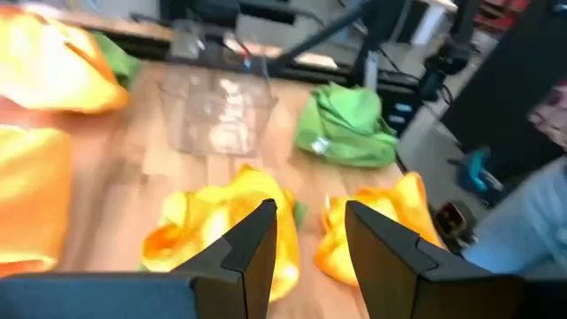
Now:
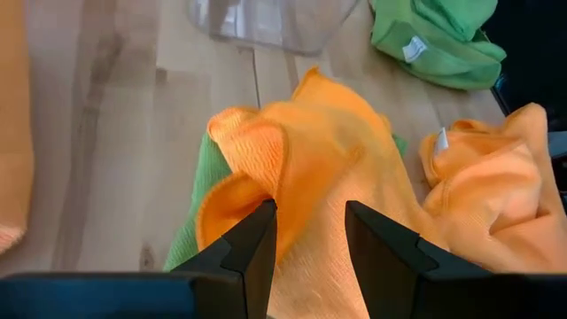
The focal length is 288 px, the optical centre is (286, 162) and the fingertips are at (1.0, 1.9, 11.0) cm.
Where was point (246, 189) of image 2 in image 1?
[176, 231]
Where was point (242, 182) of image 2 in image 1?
[172, 228]
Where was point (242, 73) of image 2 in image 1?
[197, 172]
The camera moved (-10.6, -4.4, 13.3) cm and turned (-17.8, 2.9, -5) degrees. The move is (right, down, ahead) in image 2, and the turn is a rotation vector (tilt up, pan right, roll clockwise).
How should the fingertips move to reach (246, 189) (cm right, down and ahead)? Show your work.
Same point in image 1: (176, 231)
Lens distortion: small
Corrected for the turn = (176, 231) rotated by (17.8, -2.9, 5) degrees = (160, 130)
Disparity in x = 160 - 246 = -86 px
Pixels from centre = 160 - 286 = -126 px
Depth = (focal length × move right - pixels from centre × move ahead) / disparity = (288 × (-10.6) - (-126) × 13.3) / (-86) = (-3052.8 - (-1675.8)) / (-86) = -1377 / (-86) = 16.0 cm
Right of the camera = (x - centre x) × depth / focal length = (246 - 286) × 16.0 / 288 = -2.2 cm
Down from the camera = (y - centre y) × depth / focal length = (189 - 162) × 16.0 / 288 = 1.5 cm
Offset = (right, down, depth) - fingertips = (-2.2, 1.5, 16.0) - (1.0, 1.9, 11.0) = (-3.2, -0.4, 5.0) cm
Between the fingers? no
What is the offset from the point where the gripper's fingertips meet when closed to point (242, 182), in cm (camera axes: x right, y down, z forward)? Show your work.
Same point in image 1: (172, 228)
Lens distortion: small
Corrected for the turn = (172, 228) rotated by (17.8, -2.9, 5) degrees = (155, 127)
Disparity in x = 155 - 242 = -87 px
Pixels from centre = 155 - 286 = -131 px
Depth = (focal length × move right - pixels from centre × move ahead) / disparity = (288 × (-10.6) - (-131) × 13.3) / (-87) = (-3052.8 - (-1742.3)) / (-87) = -1310.5 / (-87) = 15.1 cm
Right of the camera = (x - centre x) × depth / focal length = (242 - 286) × 15.1 / 288 = -2.3 cm
Down from the camera = (y - centre y) × depth / focal length = (182 - 162) × 15.1 / 288 = 1.0 cm
Offset = (right, down, depth) - fingertips = (-2.3, 1.0, 15.1) - (1.0, 1.9, 11.0) = (-3.3, -0.9, 4.1) cm
Between the fingers? no
